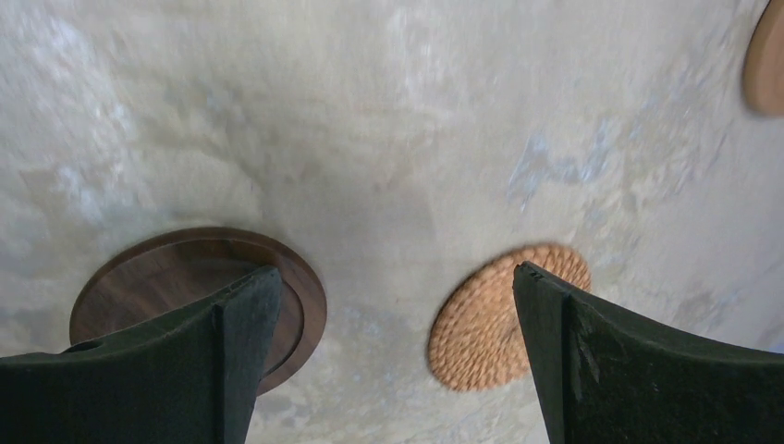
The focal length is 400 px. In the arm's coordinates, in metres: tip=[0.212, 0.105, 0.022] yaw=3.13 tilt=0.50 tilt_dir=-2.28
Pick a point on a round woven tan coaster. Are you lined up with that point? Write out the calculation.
Round woven tan coaster: at (477, 355)
Where the gripper would land: (377, 239)
Gap right in the image: about 0.058 m
Gap up in the image: about -0.092 m
Image right, in the arm's axes = (cos(yaw), sin(yaw)) = (cos(3.13), sin(3.13)) = (-1.000, 0.012)
Image up, in the arm's axes = (-sin(yaw), cos(yaw)) = (-0.012, -1.000)
Move = gap right * image right + gap up * image up = 0.058 * (-1.000, 0.012) + (-0.092) * (-0.012, -1.000) = (-0.057, 0.093) m
Target = tip + move = (0.212, 0.105) + (-0.057, 0.093) = (0.155, 0.198) m
Distance to move = sqrt((-0.057)^2 + 0.093^2) = 0.109 m
Lined up (within 0.02 m)? 0.109 >= 0.02, so no
